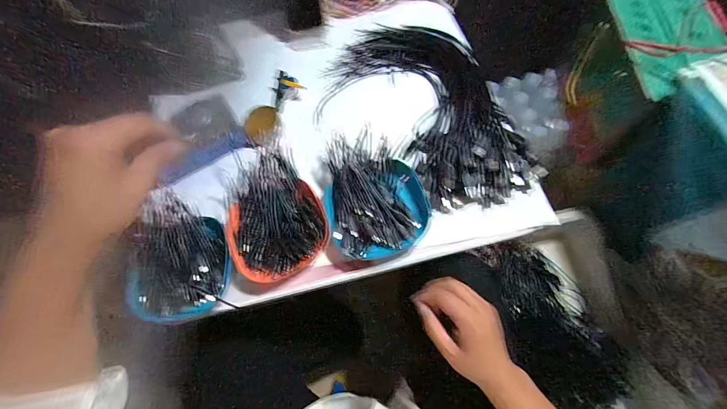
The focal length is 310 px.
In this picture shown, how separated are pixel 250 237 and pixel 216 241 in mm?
54

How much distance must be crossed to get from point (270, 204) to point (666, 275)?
0.72m

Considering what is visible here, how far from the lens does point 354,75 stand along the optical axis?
555 millimetres

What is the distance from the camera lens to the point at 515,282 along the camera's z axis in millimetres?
720

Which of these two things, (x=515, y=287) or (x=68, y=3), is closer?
(x=68, y=3)

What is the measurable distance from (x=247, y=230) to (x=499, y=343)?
360 mm

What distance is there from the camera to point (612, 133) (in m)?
0.64

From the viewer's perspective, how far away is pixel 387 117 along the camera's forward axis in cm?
51.6

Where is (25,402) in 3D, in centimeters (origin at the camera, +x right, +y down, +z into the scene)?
(-23.5, 13.7, 21.2)

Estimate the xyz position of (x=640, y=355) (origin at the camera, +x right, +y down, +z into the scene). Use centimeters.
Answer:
(60.3, 32.8, 66.4)

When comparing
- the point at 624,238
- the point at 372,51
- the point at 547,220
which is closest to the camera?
the point at 547,220

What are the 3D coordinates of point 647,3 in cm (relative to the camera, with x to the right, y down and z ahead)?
(54.9, -38.8, 58.9)

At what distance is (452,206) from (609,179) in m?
0.48

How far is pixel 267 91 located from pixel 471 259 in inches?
24.11

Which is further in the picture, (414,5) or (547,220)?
(414,5)

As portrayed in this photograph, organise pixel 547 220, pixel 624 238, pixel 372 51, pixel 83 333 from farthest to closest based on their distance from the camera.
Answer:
pixel 624 238 → pixel 372 51 → pixel 547 220 → pixel 83 333

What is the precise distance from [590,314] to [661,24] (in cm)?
65.1

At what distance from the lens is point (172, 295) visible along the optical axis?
418mm

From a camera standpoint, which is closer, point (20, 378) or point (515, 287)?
point (20, 378)

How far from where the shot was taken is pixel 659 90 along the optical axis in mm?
516

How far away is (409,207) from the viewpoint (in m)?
0.44

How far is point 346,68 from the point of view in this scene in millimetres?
560

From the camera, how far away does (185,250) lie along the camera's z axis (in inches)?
17.26
